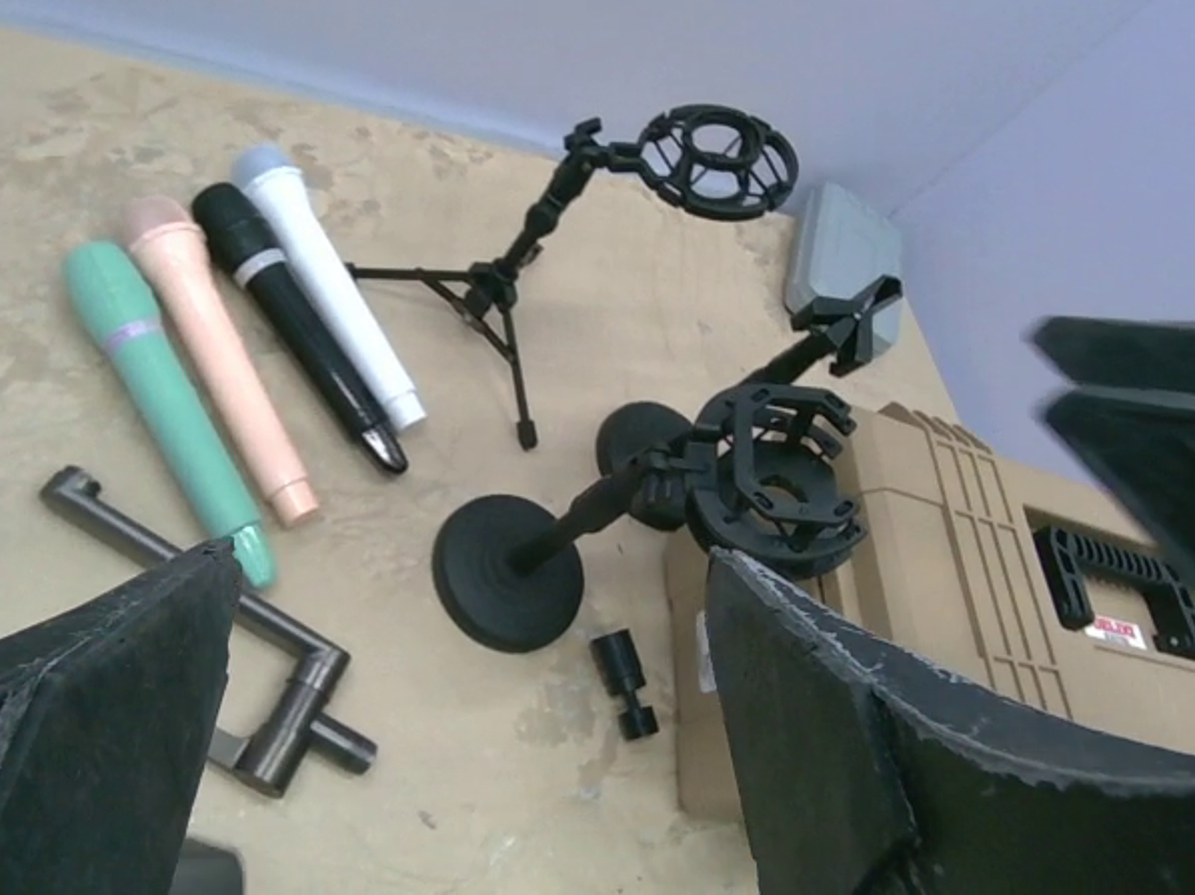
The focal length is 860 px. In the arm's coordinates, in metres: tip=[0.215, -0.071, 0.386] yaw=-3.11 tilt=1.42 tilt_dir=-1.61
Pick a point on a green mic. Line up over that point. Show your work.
Green mic: at (115, 303)
Where the gripper would land: (180, 827)
Gap right in the picture ≈ -0.097 m
Gap up in the picture ≈ 0.277 m
Picture right, in the arm's axes = (cos(yaw), sin(yaw)) = (cos(-3.11), sin(-3.11)) = (-1.000, -0.032)
Picture up, in the arm's axes = (-sin(yaw), cos(yaw)) = (0.032, -1.000)
Move = gap right * picture right + gap up * picture up = -0.097 * (-1.000, -0.032) + 0.277 * (0.032, -1.000) = (0.106, -0.274) m
New position = tip + move = (0.215, -0.071) + (0.106, -0.274) = (0.321, -0.345) m
Distance to move = sqrt(0.106^2 + (-0.274)^2) = 0.294 m
Lined up before the move (within 0.02 m)? 0.294 >= 0.02, so no
